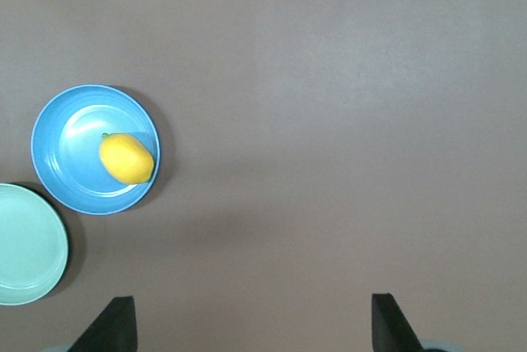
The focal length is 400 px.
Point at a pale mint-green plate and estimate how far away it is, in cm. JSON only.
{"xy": [7, 246], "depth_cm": 64.8}
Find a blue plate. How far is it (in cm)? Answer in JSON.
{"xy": [70, 126], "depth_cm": 62.7}
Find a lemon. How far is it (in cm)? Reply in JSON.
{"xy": [126, 158], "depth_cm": 58.6}
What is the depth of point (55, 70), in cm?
62.7
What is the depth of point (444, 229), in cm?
63.1
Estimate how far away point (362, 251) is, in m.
0.642
